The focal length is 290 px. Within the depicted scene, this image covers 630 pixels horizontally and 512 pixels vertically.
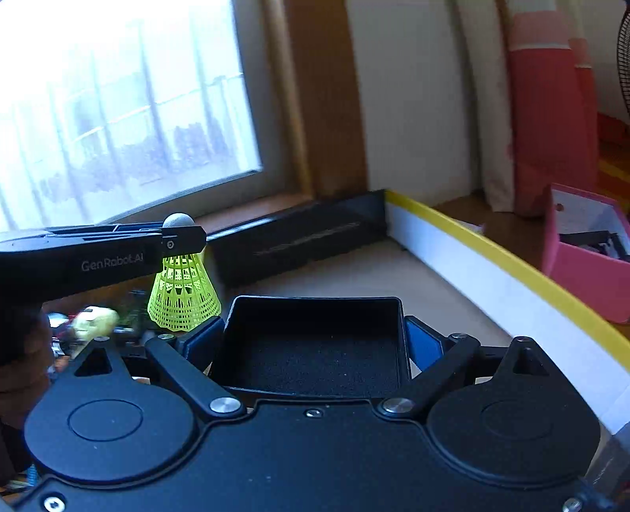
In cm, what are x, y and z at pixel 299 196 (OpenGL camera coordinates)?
(-2.7, 10.5, -51.1)

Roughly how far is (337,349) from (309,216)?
1.168ft

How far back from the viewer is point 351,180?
48.9 centimetres

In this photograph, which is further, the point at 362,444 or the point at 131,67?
the point at 131,67

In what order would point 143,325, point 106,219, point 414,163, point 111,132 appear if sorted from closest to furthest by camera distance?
point 143,325 < point 111,132 < point 106,219 < point 414,163

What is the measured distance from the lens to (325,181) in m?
0.476

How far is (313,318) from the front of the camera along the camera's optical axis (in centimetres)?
14.1

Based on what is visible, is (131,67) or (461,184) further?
(461,184)

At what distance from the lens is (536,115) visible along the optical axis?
410 mm

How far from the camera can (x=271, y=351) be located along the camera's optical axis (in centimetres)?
13.1

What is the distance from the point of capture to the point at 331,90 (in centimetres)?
40.5

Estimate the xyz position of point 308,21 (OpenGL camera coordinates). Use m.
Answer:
(-0.009, 0.352, -0.339)

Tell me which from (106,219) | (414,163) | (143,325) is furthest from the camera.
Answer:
(414,163)

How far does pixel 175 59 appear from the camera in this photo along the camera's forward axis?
1.286ft

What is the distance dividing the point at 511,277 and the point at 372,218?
10.77 inches

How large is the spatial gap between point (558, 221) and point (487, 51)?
37.8 cm

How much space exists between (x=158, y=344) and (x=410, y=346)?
3.89 inches

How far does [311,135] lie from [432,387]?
432mm

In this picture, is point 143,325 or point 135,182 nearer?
point 143,325

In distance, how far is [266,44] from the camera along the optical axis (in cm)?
41.3

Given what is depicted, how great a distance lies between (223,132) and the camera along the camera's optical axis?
48.6 centimetres

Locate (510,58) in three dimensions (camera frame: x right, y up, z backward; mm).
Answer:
(397, 394, -392)

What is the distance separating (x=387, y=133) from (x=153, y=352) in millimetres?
527
